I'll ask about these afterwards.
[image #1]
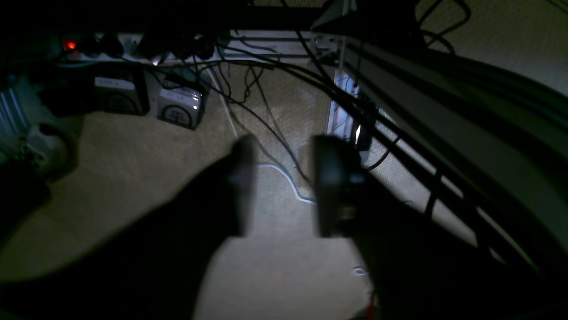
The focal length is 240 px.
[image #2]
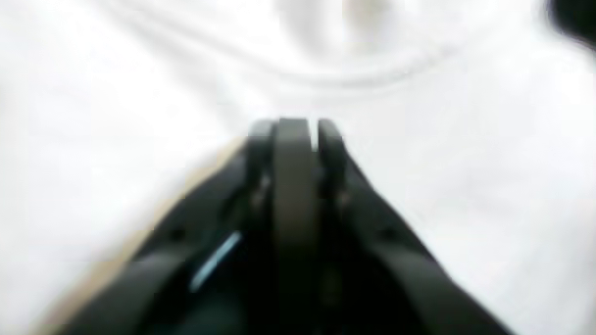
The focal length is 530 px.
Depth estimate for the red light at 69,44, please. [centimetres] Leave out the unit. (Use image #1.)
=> 42.7
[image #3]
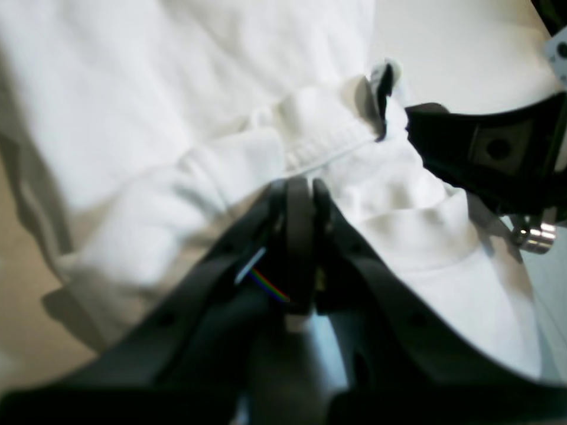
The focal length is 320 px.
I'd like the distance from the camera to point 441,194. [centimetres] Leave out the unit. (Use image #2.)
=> 16.8
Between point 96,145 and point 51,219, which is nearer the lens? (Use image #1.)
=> point 96,145
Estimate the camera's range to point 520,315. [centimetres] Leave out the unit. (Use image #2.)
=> 16.9
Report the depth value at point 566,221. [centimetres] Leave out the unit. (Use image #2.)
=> 19.5
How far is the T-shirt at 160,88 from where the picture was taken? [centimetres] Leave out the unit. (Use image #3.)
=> 12.6
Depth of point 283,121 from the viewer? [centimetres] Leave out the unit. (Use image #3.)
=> 14.2
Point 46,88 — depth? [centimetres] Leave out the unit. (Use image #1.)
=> 50.6
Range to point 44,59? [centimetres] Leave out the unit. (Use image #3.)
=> 10.5
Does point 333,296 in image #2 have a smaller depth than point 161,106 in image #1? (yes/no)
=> yes
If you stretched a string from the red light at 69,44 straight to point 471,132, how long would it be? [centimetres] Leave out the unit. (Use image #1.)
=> 61.2
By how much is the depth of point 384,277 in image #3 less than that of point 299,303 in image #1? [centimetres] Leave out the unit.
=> 94.2
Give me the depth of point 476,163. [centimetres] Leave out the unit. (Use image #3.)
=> 19.1
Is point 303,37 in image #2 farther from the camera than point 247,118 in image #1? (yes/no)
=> no
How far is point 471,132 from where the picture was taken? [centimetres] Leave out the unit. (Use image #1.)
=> 14.9
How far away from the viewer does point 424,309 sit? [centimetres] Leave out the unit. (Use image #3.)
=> 6.4
